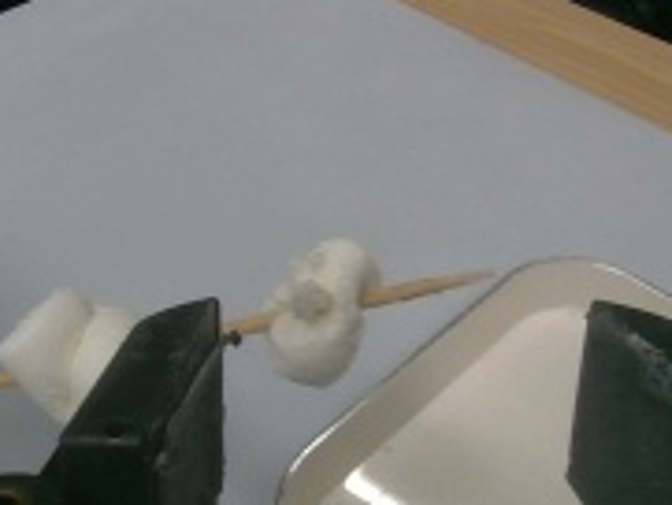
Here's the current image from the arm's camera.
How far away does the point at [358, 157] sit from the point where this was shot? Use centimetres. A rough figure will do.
35 centimetres
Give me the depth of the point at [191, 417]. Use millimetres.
78 millimetres
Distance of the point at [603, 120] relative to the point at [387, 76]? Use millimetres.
101 millimetres
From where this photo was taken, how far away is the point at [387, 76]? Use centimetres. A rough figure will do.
39 centimetres
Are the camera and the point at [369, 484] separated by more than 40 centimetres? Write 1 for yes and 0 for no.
0
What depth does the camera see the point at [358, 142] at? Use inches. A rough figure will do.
14 inches
